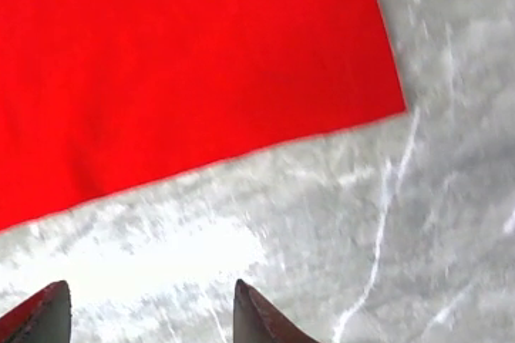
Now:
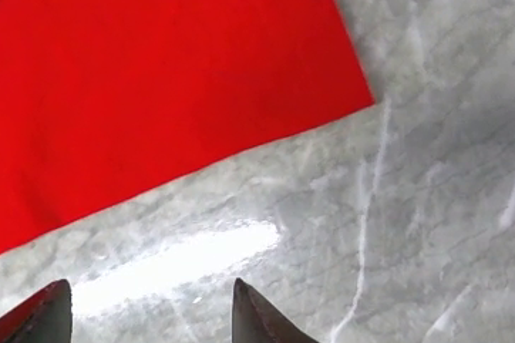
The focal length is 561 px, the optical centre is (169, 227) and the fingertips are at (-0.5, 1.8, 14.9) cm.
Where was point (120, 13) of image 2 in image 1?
[184, 7]
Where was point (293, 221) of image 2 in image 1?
[319, 212]
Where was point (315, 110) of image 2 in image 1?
[352, 113]
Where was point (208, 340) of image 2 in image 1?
[226, 316]
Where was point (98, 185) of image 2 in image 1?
[142, 163]
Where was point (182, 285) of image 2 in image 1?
[209, 262]
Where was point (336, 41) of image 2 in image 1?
[378, 54]
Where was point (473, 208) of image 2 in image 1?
[481, 215]
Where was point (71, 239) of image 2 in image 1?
[110, 212]
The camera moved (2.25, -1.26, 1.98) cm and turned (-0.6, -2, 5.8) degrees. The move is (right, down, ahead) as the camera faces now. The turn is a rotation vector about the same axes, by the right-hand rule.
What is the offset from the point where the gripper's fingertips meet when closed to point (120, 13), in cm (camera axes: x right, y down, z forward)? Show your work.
Same point in image 1: (184, 7)
Lens distortion: small
Corrected for the turn = (184, 7) rotated by (0.6, 2, -5.8) degrees = (181, -1)
Parallax in x = 181 - 120 = 61 px
Pixels from centre = 181 - 169 = 12 px
Depth = (focal length × move right - pixels from centre × move ahead) / parallax = (561 × 2.25 - 12 × 1.98) / 61 = (1262.25 - 23.76) / 61 = 1238.49 / 61 = 20.3 cm
Right of the camera = (x - centre x) × depth / focal length = (120 - 169) × 20.3 / 561 = -1.8 cm
Down from the camera = (y - centre y) × depth / focal length = (13 - 227) × 20.3 / 561 = -7.7 cm
From the fingertips = (right, down, depth) - fingertips = (-1.8, -7.7, 20.3) - (-0.5, 1.8, 14.9) = (-1.3, -9.5, 5.4) cm
Between the fingers? no
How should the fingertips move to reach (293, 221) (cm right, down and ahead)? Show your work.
Same point in image 1: (319, 212)
Lens distortion: small
Corrected for the turn = (319, 212) rotated by (0.6, 2, -5.8) degrees = (338, 190)
Parallax in x = 338 - 293 = 45 px
Pixels from centre = 338 - 169 = 169 px
Depth = (focal length × move right - pixels from centre × move ahead) / parallax = (561 × 2.25 - 169 × 1.98) / 45 = (1262.25 - 334.62) / 45 = 927.63 / 45 = 20.6 cm
Right of the camera = (x - centre x) × depth / focal length = (293 - 169) × 20.6 / 561 = 4.6 cm
Down from the camera = (y - centre y) × depth / focal length = (221 - 227) × 20.6 / 561 = -0.2 cm
From the fingertips = (right, down, depth) - fingertips = (4.6, -0.2, 20.6) - (-0.5, 1.8, 14.9) = (5.1, -2.0, 5.7) cm
Between the fingers? no
